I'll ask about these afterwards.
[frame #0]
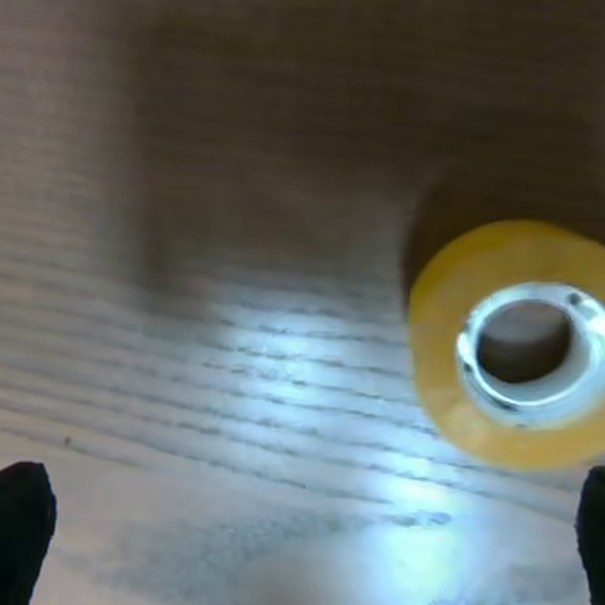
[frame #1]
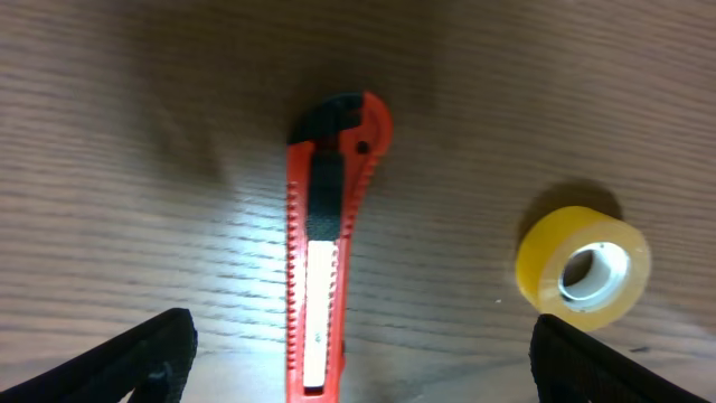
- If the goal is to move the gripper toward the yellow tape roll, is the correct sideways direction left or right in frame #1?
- Right.
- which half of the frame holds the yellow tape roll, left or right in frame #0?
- Right.
